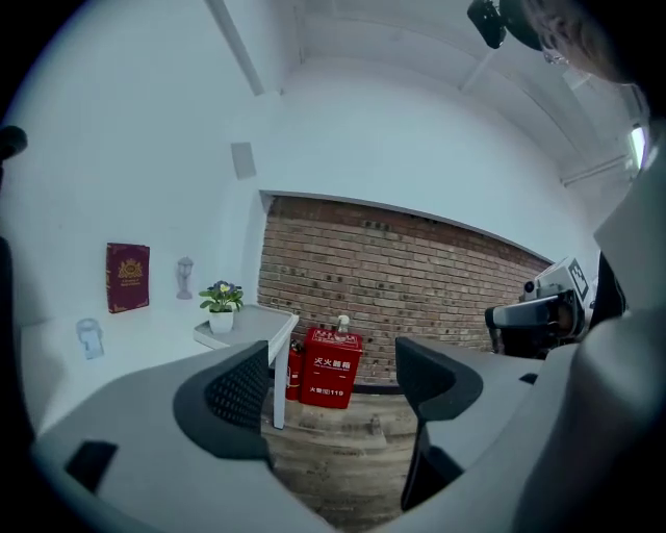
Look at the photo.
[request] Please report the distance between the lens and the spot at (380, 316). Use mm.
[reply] 1049
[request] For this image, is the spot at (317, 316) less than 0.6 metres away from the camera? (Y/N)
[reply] N
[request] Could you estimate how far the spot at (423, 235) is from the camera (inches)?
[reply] 40.7
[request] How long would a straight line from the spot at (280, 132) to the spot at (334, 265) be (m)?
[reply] 1.011
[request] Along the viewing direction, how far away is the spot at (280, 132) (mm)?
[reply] 867
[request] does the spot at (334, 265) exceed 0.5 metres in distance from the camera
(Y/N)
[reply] Y
